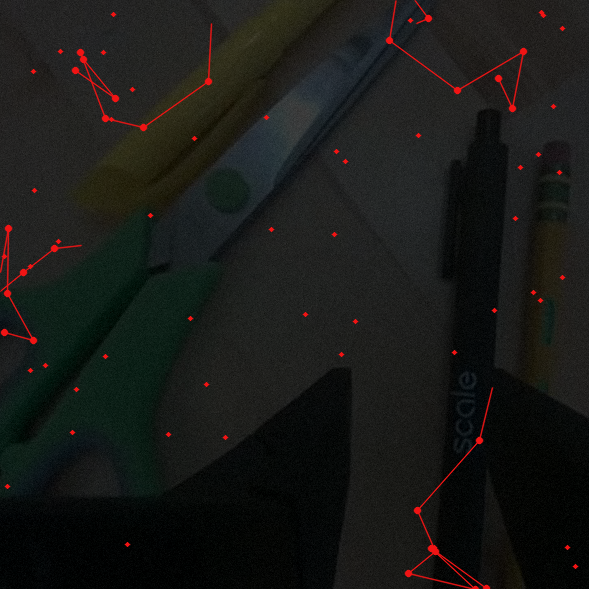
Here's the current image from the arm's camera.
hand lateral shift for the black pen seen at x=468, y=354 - 1.3 centimeters right
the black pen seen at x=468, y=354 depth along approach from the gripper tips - 1.5 centimeters
